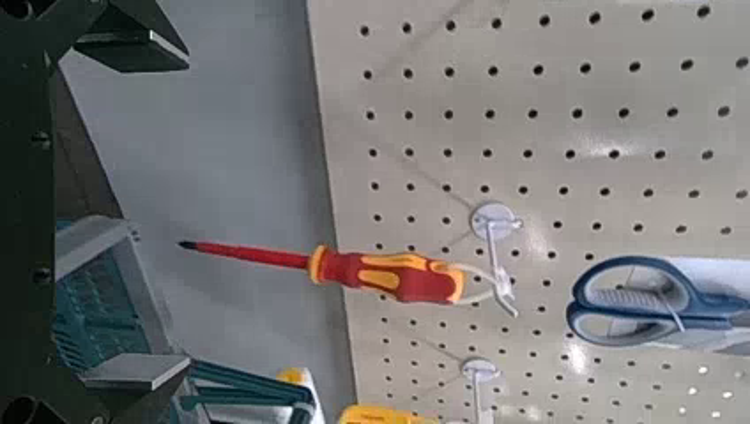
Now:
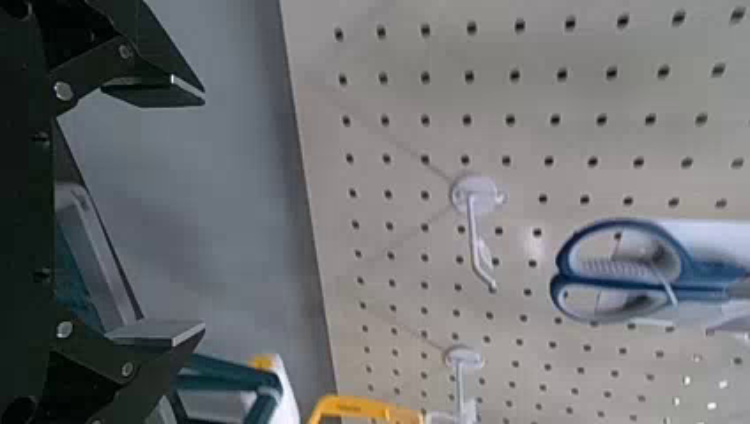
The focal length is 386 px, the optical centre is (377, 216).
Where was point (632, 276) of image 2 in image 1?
[643, 307]
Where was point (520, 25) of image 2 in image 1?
[539, 69]
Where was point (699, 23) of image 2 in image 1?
[706, 70]
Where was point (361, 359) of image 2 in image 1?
[382, 368]
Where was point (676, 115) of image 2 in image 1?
[684, 151]
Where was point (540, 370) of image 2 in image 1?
[552, 380]
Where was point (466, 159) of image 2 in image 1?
[485, 188]
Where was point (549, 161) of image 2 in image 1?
[563, 191]
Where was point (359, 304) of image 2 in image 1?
[381, 319]
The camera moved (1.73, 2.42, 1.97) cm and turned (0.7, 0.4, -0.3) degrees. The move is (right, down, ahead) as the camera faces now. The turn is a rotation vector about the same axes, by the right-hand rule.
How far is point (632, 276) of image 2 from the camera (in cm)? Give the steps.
Same point in image 1: (643, 307)
Lens distortion: small
With the camera's turn undone = (643, 307) rotated by (-0.7, -0.4, 0.3) degrees = (639, 313)
Disparity in y = 313 - 276 = 37 px
Pixels from centre = 313 - 216 = 97 px
Depth = (focal length * move down - pixels from centre * move ahead) / disparity = (386 * 2.42 - 97 * 1.97) / 37 = (934.12 - 191.09) / 37 = 743.03 / 37 = 20.1 cm
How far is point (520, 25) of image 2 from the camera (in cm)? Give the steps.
Same point in image 1: (539, 69)
Lens distortion: small
With the camera's turn undone = (539, 69) rotated by (-0.7, -0.4, 0.3) degrees = (536, 76)
Disparity in y = 76 - 25 = 51 px
Pixels from centre = 76 - 216 = -140 px
Depth = (focal length * move down - pixels from centre * move ahead) / disparity = (386 * 2.42 - (-140) * 1.97) / 51 = (934.12 - (-275.8)) / 51 = 1209.92 / 51 = 23.7 cm
